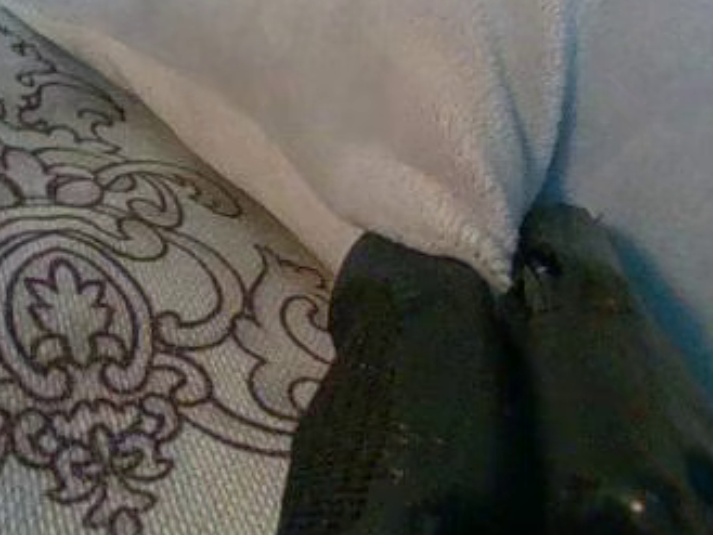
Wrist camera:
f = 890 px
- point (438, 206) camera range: 9.0 centimeters
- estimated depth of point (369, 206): 9.9 centimeters
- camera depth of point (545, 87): 9.7 centimeters
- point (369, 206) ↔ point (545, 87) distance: 2.4 centimeters
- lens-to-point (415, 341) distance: 7.3 centimeters
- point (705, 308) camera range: 9.7 centimeters
